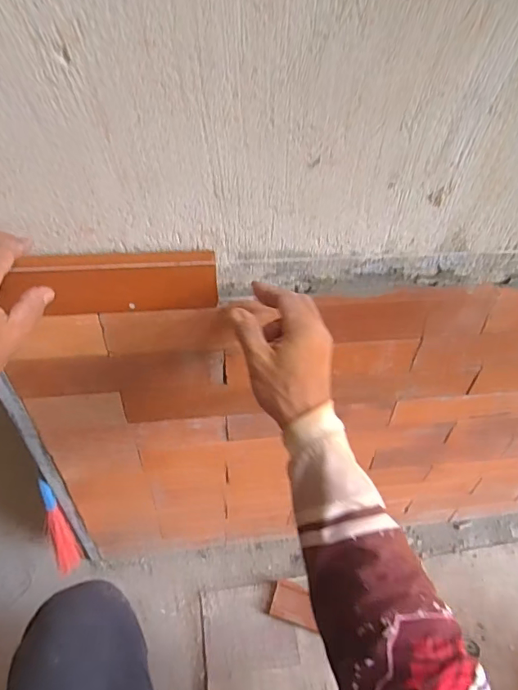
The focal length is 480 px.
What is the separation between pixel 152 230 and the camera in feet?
1.47

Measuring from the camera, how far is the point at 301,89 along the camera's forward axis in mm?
375

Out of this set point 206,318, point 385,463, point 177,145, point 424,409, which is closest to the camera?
point 177,145

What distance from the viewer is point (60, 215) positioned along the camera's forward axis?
426 millimetres

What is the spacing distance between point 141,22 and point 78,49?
0.05m

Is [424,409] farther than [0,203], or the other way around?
[424,409]

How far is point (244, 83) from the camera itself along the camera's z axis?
14.43 inches

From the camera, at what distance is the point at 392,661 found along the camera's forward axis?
0.33 meters

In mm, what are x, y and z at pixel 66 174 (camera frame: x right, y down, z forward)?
(-158, -140, 400)

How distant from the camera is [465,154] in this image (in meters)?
0.43

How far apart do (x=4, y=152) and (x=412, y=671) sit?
48.8cm

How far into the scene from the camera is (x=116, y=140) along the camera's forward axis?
1.264 feet

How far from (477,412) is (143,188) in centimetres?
55.4

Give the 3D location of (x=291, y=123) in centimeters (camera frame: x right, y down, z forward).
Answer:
(2.7, -18.1, 39.2)

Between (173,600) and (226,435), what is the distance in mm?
414

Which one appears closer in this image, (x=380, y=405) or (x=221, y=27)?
(x=221, y=27)

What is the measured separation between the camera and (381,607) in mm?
344

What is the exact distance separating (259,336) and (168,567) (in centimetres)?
67.1

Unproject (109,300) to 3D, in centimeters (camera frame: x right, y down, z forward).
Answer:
(-14.5, -4.3, 46.8)

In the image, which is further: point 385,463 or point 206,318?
point 385,463

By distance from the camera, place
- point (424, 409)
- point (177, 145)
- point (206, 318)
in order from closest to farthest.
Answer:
1. point (177, 145)
2. point (206, 318)
3. point (424, 409)

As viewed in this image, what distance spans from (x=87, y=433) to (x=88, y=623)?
0.23 m

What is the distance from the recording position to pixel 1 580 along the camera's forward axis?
87.7cm
